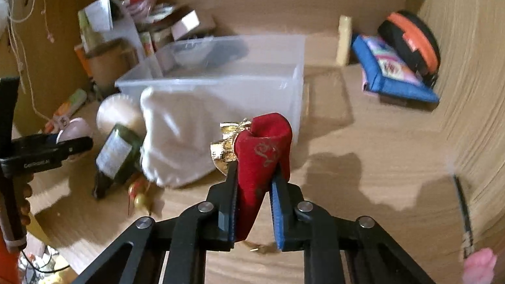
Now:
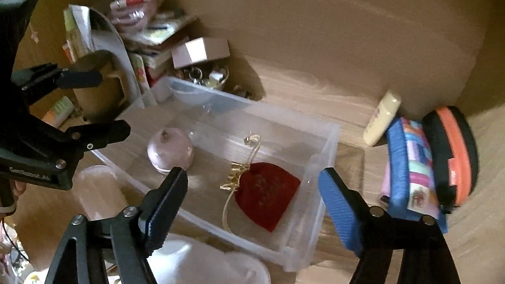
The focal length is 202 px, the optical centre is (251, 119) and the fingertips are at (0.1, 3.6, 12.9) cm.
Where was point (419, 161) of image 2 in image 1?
[381, 49]
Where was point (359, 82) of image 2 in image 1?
[318, 20]
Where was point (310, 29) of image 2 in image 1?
out of view
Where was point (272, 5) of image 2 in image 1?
out of view
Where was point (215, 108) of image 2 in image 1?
[211, 64]
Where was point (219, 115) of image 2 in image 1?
[215, 68]
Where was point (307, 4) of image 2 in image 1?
out of view
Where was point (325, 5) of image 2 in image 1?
out of view
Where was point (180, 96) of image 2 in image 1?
[182, 57]
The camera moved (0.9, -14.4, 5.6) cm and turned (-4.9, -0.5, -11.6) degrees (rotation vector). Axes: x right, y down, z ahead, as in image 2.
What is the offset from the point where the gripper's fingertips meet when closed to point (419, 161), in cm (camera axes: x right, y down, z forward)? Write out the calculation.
Match in image 1: (381, 49)
Lens distortion: too large to triangulate
Depth ≈ 19.6 cm
Right of the camera ≈ 22.4 cm
Down from the camera ≈ 5.6 cm
Offset = (right, down, depth) − fingertips = (22.4, 5.6, 19.6) − (0.1, 3.6, 12.9) = (22.3, 2.0, 6.7) cm
Between the fingers? no
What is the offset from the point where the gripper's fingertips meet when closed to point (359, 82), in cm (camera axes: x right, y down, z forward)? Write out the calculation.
Match in image 1: (318, 20)
Lens distortion: too large to triangulate
Depth ≈ 28.9 cm
Right of the camera ≈ 17.3 cm
Down from the camera ≈ -6.0 cm
Offset = (right, down, depth) − fingertips = (17.3, -6.0, 28.9) − (0.1, 3.6, 12.9) = (17.2, -9.6, 16.0) cm
Between the fingers? no
